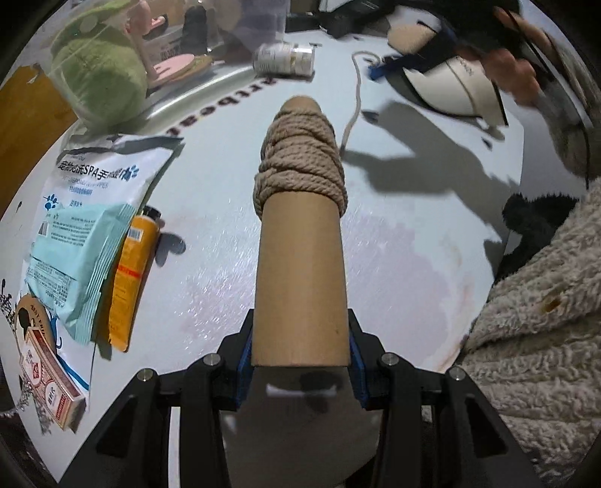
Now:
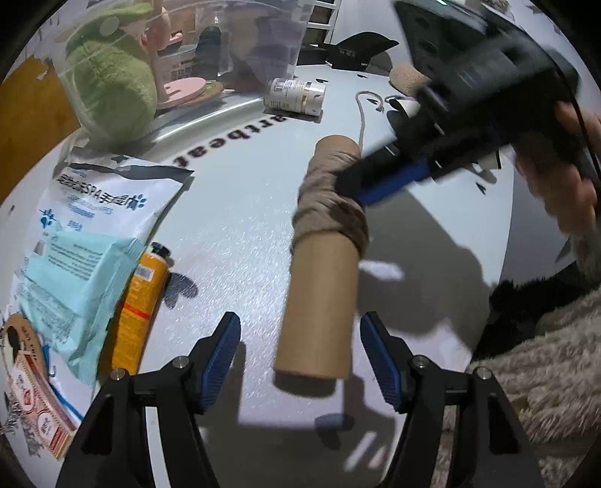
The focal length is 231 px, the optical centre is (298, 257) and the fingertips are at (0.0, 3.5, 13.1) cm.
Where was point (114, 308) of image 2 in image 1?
[107, 270]
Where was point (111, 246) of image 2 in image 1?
[103, 212]
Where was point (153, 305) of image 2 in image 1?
[144, 264]
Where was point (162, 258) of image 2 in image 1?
[152, 219]
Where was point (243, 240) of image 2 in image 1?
[230, 197]
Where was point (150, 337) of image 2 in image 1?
[142, 295]
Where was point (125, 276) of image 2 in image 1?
[117, 239]
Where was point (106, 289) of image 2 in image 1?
[99, 253]
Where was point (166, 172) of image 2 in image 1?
[157, 143]
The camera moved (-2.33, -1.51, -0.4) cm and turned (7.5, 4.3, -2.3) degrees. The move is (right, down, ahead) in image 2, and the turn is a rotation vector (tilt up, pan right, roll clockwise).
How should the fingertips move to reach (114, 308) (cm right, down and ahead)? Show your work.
Same point in image 1: (107, 270)
Lens distortion: too large to triangulate
Depth: about 11.7 cm
Right of the camera: about -12.5 cm
Down from the camera: about 3.4 cm
From the fingertips = (right, down, depth) - fingertips = (-12.5, 3.4, 11.7) - (0.0, 3.5, 13.1) = (-12.5, -0.1, -1.4) cm
If I closed now, would that point be between the fingertips? no
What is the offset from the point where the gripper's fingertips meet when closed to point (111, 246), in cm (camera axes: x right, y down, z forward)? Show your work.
Same point in image 1: (103, 212)
Lens distortion: too large to triangulate
Depth: about 11.8 cm
Right of the camera: about -12.7 cm
Down from the camera: about -0.8 cm
From the fingertips = (right, down, depth) - fingertips = (-12.7, -0.8, 11.8) - (0.0, 3.5, 13.1) = (-12.7, -4.3, -1.3) cm
If I closed now, would that point be between the fingertips? no
